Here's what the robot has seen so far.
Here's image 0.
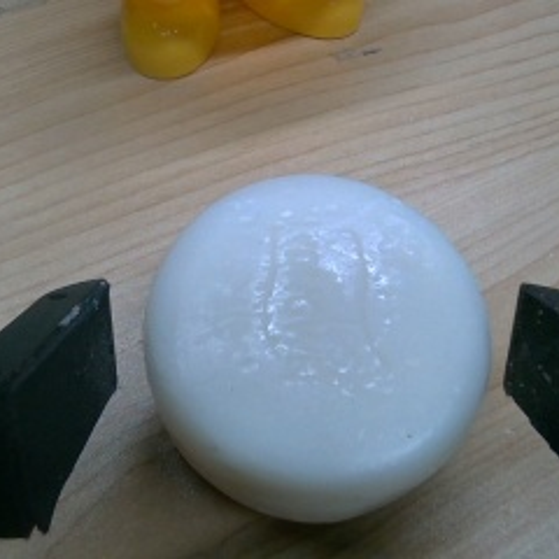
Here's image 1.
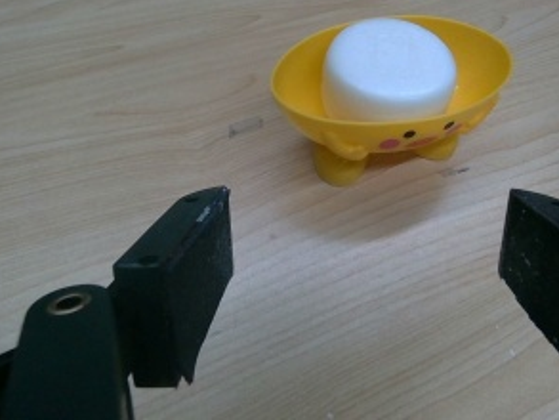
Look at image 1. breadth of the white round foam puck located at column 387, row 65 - 63 mm
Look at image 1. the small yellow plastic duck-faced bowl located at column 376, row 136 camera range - 188 mm
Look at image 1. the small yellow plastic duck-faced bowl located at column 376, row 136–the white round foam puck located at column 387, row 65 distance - 34 mm
